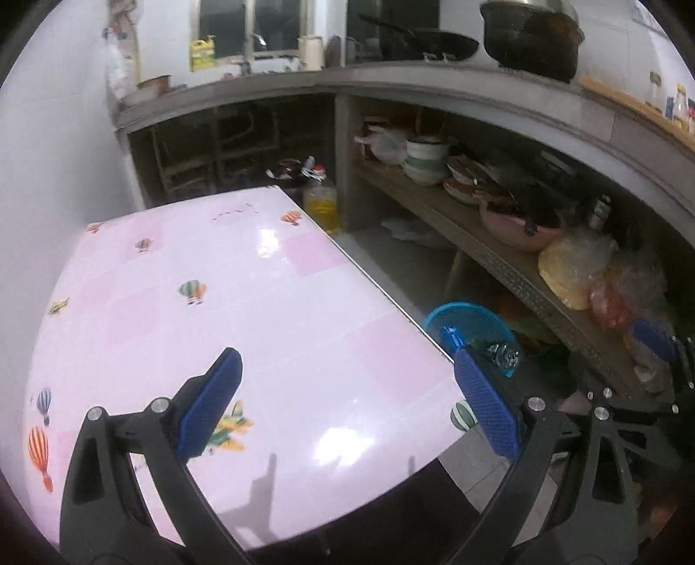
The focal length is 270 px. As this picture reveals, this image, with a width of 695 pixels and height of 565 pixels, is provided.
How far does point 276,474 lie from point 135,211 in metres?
1.348

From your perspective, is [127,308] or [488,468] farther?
[488,468]

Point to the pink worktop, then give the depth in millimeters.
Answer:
(173, 330), 259 millimeters

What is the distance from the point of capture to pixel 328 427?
0.626ft

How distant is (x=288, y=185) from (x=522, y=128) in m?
1.082

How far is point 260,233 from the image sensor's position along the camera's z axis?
41.5cm

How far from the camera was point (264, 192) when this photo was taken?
0.550 m

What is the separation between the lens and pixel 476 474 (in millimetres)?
472

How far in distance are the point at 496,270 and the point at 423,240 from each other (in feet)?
2.077

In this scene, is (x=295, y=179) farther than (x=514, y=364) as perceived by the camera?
Yes

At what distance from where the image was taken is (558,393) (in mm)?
591

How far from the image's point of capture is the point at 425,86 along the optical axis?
0.490 m

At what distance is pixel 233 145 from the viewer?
1.275 m

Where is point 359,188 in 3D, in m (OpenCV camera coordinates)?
(0.050, -0.402, 1.184)

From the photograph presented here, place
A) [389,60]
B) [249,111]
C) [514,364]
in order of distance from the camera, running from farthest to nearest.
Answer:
1. [249,111]
2. [389,60]
3. [514,364]

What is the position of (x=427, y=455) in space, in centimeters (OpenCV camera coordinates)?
(6.1, 14.1, 16.8)

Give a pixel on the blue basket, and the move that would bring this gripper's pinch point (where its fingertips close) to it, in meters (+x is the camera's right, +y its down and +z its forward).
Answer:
(452, 312), offset (0.273, 0.061, 0.528)

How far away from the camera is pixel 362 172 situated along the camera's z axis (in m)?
1.067

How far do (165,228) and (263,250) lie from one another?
255 mm
